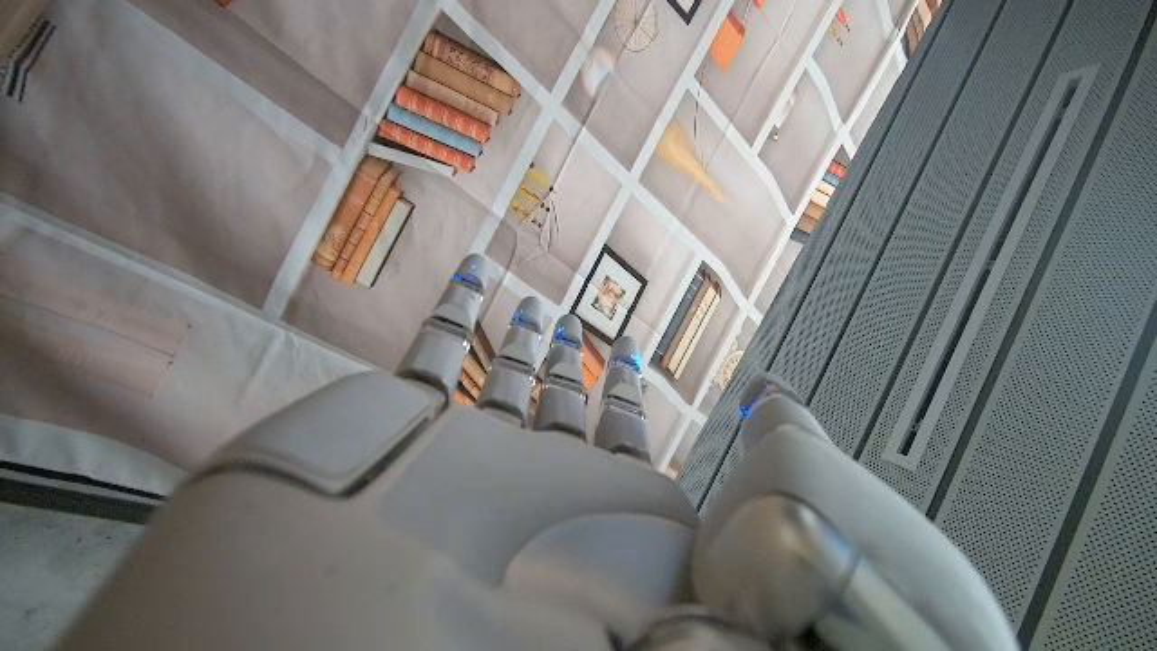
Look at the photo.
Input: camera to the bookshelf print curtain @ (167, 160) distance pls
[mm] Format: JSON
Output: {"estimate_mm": 373}
